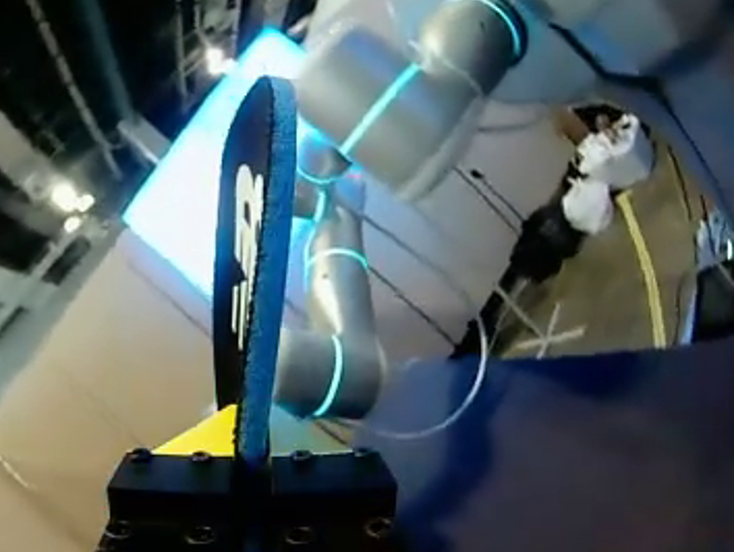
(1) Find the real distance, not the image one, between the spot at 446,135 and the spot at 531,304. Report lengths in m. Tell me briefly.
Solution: approx 2.13 m
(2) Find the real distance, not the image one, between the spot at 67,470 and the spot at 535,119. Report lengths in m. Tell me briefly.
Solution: approx 3.63 m
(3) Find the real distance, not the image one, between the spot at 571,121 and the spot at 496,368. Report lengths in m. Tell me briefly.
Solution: approx 2.42 m
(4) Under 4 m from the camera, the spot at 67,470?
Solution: Yes.
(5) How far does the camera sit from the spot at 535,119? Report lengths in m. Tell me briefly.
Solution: Looks like 2.63 m.
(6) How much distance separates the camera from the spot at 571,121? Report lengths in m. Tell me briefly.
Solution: It's roughly 2.59 m from the lens.
